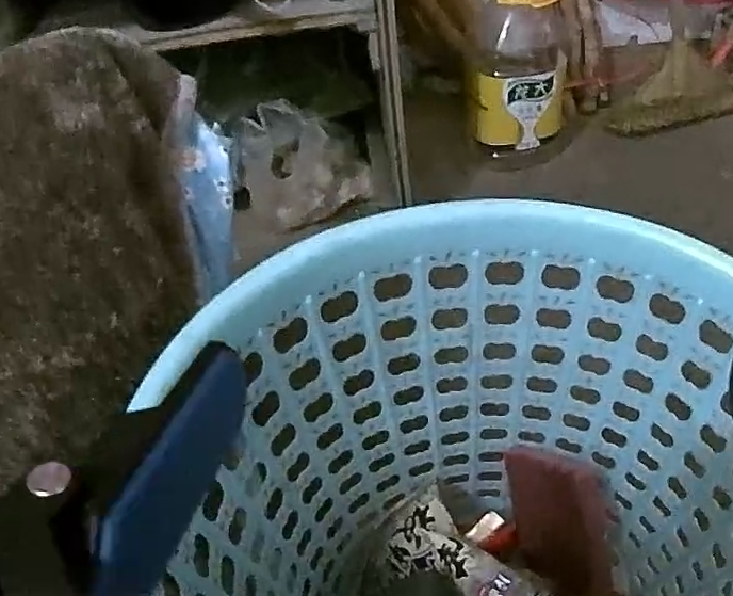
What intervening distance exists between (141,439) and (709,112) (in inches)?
49.10

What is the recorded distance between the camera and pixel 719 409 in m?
0.242

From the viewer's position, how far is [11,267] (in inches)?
10.42

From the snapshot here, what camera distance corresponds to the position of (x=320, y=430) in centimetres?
29.3

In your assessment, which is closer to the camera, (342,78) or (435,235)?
(435,235)

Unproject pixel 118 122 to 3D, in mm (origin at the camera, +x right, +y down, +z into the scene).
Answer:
(-152, -97, 366)

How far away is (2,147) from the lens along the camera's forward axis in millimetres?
329

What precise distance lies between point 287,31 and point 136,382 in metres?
0.619

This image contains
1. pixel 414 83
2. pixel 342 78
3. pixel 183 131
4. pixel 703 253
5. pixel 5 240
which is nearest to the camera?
pixel 703 253

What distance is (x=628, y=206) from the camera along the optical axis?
3.193 ft

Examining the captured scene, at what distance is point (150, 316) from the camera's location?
0.273 m

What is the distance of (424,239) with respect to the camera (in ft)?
0.833

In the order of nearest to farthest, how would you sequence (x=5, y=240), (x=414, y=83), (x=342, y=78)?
1. (x=5, y=240)
2. (x=342, y=78)
3. (x=414, y=83)

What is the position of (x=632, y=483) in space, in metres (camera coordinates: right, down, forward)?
(0.132, 0.102, 0.314)

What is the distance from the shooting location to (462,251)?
25.9cm

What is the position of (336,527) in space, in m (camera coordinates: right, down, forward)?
(-0.019, 0.122, 0.334)

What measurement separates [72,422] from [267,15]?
0.653m

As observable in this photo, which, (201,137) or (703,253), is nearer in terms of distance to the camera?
(703,253)

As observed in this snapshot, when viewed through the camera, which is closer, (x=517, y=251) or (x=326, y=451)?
(x=517, y=251)

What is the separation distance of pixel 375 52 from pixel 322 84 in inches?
9.46

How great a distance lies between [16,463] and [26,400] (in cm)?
2.6

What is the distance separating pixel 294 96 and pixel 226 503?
831mm

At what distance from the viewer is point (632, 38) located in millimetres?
1161
